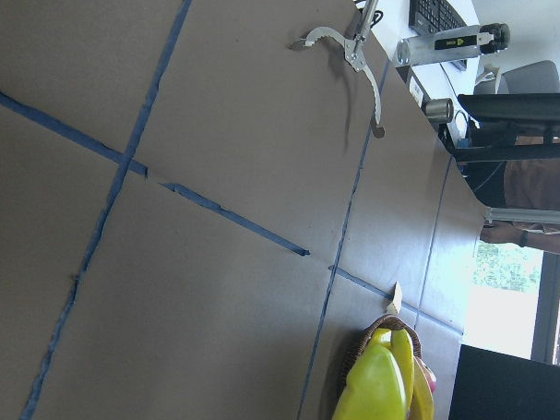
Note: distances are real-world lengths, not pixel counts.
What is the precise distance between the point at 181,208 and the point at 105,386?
0.179m

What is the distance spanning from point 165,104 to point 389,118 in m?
0.501

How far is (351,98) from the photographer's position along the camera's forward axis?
2.259 feet

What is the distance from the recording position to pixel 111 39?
372mm

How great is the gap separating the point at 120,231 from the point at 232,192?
0.473 feet

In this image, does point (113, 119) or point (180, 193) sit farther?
point (180, 193)

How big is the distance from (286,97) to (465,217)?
0.850 meters

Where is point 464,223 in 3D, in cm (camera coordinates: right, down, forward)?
(52.2, 3.9, 120.8)

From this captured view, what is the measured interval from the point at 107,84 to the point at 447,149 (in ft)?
3.562

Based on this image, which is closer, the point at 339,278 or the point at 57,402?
the point at 57,402

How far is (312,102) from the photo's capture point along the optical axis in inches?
23.86

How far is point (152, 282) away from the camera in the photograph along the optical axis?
418 millimetres

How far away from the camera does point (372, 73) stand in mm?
735

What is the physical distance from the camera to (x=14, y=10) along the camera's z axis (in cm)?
31.3

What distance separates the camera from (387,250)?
0.825 metres

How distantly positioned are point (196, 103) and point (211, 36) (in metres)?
0.076

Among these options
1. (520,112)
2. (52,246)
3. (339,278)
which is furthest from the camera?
(520,112)

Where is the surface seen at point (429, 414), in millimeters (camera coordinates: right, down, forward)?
(269, 367, 764)

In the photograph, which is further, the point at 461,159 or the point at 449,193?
the point at 461,159

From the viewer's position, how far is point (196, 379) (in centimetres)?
46.8

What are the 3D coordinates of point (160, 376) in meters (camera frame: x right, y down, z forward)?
(-0.121, 0.167, 0.431)

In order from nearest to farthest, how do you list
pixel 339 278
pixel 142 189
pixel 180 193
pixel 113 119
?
pixel 113 119
pixel 142 189
pixel 180 193
pixel 339 278

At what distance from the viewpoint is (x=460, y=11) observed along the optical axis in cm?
133.3
